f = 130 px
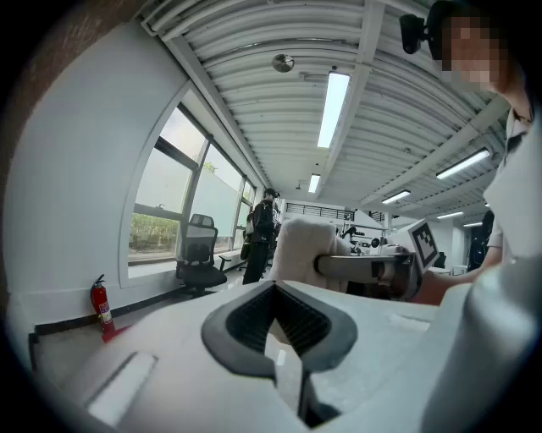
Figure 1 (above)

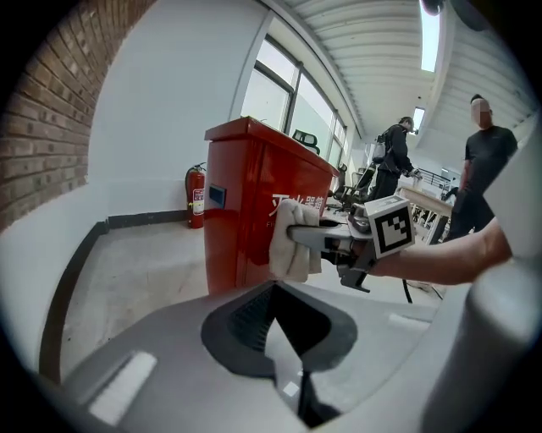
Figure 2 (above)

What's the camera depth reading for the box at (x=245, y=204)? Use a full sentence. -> The box at (x=245, y=204) appears at a camera distance of 18.7 cm.
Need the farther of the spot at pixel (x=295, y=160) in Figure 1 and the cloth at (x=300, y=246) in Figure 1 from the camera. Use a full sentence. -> Comparing how far the spot at pixel (x=295, y=160) in Figure 1 and the cloth at (x=300, y=246) in Figure 1 are from the camera, the farther is the spot at pixel (x=295, y=160) in Figure 1.
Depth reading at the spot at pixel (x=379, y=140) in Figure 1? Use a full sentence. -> Looking through the camera, the spot at pixel (x=379, y=140) in Figure 1 is about 161.6 cm away.
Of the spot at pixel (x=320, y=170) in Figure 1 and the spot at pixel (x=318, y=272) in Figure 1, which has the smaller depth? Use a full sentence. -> Weighing the spot at pixel (x=320, y=170) in Figure 1 against the spot at pixel (x=318, y=272) in Figure 1 for camera distance, the nearer is the spot at pixel (x=318, y=272) in Figure 1.
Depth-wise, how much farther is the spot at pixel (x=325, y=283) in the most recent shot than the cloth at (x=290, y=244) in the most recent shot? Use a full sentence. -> How much farther the spot at pixel (x=325, y=283) in the most recent shot is than the cloth at (x=290, y=244) in the most recent shot from the camera: 38.9 cm.
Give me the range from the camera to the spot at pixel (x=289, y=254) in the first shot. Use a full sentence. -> From the lens, the spot at pixel (x=289, y=254) in the first shot is about 15.8 cm away.
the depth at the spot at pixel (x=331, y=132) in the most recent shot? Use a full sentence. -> Relative to the camera, the spot at pixel (x=331, y=132) in the most recent shot sits at a depth of 272.7 cm.
